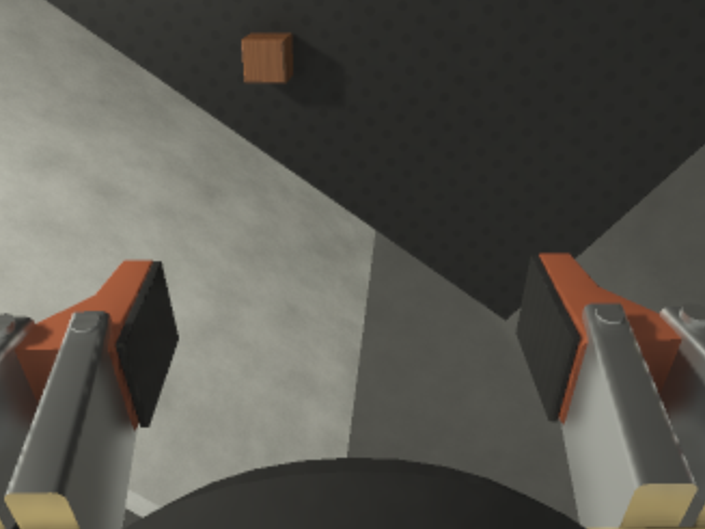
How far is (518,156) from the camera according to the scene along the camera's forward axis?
0.357 meters

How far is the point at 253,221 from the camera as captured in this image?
72.6 cm

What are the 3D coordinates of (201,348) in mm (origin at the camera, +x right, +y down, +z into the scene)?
(-142, 76, 533)

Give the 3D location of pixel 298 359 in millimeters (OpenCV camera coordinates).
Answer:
(-58, 97, 606)

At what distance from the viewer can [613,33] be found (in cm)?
31.1

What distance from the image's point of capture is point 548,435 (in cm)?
153.0

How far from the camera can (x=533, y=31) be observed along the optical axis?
12.39 inches

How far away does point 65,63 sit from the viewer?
0.701 metres

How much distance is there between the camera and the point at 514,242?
15.43 inches

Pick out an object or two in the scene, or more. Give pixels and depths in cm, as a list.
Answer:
- cube [268, 57]: 31.3 cm

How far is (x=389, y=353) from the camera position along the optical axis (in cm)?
143.9
